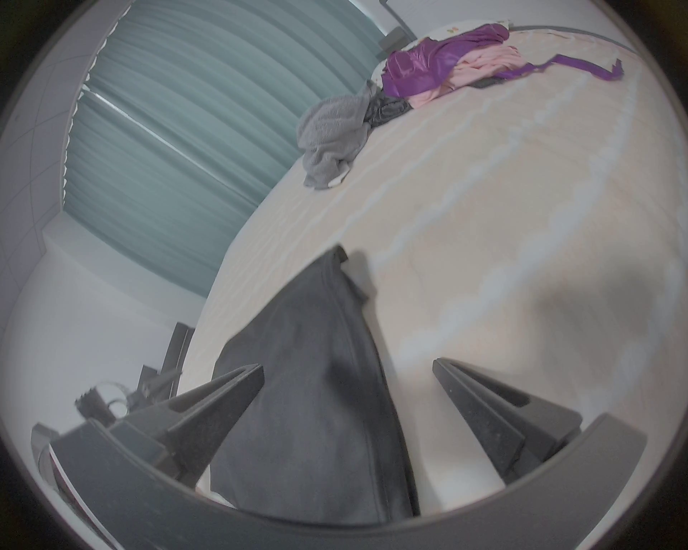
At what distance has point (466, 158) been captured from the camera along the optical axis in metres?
0.127

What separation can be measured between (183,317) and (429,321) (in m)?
2.711

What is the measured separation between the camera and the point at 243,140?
1084mm

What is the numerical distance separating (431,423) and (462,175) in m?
0.169

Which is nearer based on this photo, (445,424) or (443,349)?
(445,424)

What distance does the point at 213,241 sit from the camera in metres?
1.635

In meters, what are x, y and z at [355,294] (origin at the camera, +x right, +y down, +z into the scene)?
(0.009, 0.014, 0.136)

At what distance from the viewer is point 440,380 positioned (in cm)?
7.5

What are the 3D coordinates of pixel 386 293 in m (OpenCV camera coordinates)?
(0.029, 0.013, 0.127)

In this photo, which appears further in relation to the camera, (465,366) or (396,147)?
(396,147)

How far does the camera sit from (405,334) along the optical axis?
0.103m

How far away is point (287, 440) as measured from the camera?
0.103 m

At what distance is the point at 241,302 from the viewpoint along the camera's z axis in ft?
1.190

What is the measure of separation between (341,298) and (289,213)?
0.349m

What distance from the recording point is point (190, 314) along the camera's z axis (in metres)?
1.910

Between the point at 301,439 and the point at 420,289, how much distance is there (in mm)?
127

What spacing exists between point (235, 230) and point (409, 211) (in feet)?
6.097

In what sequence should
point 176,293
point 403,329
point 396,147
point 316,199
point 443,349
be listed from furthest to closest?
point 176,293, point 316,199, point 396,147, point 403,329, point 443,349

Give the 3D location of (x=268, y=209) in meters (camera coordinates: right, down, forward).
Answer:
(-0.304, -0.268, 0.701)

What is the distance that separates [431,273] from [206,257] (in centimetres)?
228.5

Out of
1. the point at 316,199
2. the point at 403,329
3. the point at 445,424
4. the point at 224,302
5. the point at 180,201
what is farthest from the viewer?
the point at 180,201

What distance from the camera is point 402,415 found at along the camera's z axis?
81 mm

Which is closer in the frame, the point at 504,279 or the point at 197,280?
the point at 504,279
